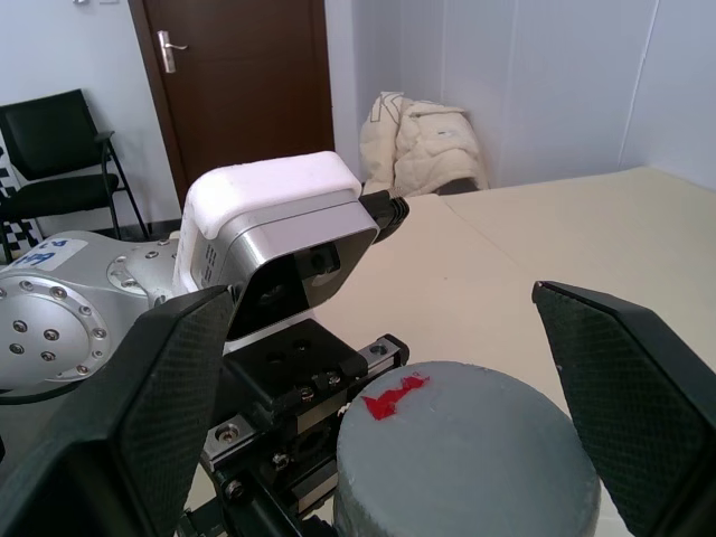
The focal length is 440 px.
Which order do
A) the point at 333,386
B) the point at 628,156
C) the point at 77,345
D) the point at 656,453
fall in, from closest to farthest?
the point at 656,453 < the point at 333,386 < the point at 77,345 < the point at 628,156

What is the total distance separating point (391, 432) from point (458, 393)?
0.055 ft

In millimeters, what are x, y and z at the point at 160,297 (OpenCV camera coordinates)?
(-75, 14, 174)

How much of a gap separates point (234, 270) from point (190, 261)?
0.027m

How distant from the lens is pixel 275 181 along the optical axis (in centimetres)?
10.6

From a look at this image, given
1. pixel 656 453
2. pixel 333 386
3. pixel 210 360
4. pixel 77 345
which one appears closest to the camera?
pixel 656 453

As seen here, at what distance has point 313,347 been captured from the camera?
0.138 meters

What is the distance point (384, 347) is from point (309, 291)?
38mm

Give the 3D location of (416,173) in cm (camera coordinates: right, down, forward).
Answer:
(15.9, -21.0, 105.8)

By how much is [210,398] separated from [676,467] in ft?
0.249

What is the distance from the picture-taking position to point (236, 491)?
11.0cm

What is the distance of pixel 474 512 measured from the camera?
0.218 ft

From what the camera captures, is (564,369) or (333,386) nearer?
(564,369)

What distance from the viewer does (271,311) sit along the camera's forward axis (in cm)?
12.8

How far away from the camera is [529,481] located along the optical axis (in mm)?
72

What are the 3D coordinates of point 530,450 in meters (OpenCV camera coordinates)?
(0.032, 0.034, 0.078)

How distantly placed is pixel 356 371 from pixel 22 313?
137 mm

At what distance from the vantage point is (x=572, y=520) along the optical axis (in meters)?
0.067

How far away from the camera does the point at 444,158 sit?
100.7 centimetres

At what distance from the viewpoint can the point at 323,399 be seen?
12.1 cm

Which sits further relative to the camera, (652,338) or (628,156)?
(628,156)

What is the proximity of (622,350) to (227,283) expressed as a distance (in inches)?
3.29

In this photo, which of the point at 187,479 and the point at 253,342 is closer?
the point at 187,479
